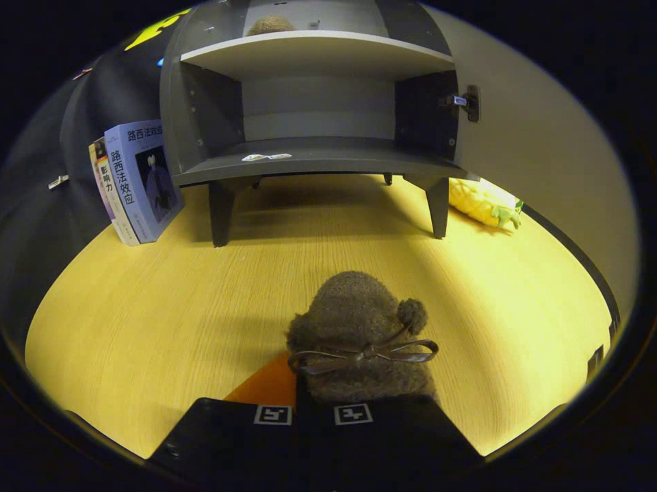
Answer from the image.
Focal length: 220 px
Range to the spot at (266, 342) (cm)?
Approximately 17.1 centimetres.
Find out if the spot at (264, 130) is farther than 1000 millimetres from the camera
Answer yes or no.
no
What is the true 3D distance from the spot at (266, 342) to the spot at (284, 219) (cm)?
About 24.5 centimetres, straight-line.
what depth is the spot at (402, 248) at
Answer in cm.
29.6 centimetres, roughly.
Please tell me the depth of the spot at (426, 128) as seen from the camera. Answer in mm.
296 millimetres from the camera.
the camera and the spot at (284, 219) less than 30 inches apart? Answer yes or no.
yes
